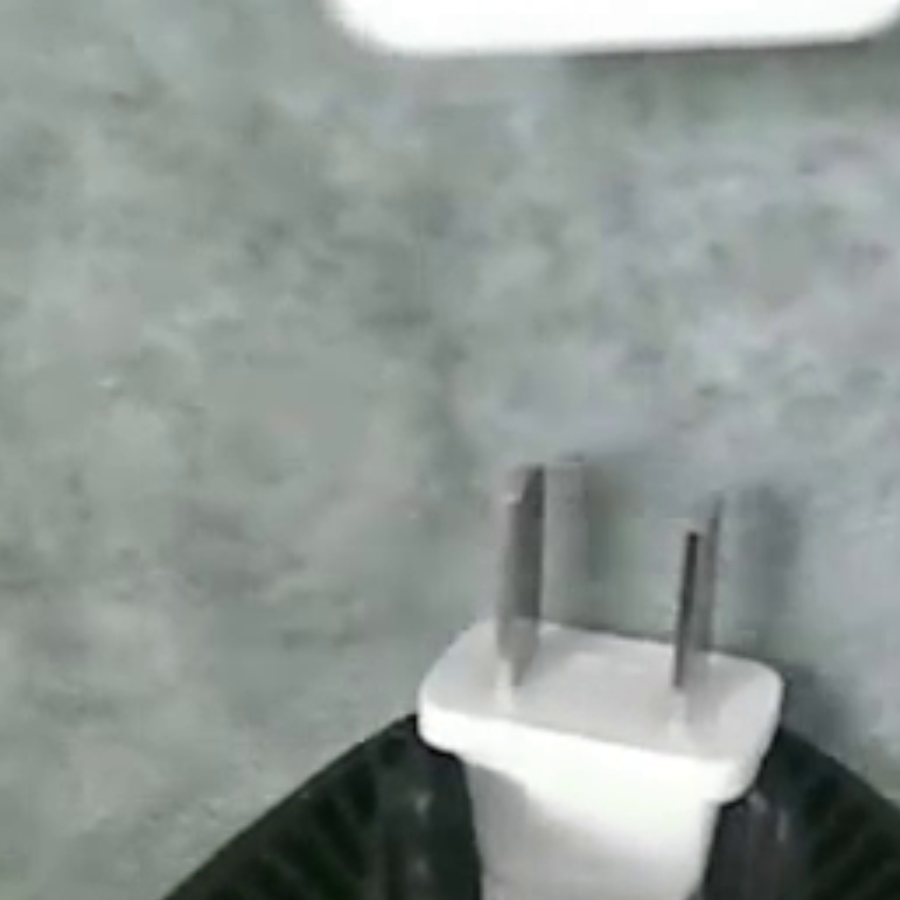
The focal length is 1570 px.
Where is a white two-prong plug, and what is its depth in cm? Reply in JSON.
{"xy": [600, 744], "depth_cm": 11.0}
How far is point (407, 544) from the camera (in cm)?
11.9
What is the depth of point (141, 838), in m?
0.14
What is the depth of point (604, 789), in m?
0.11
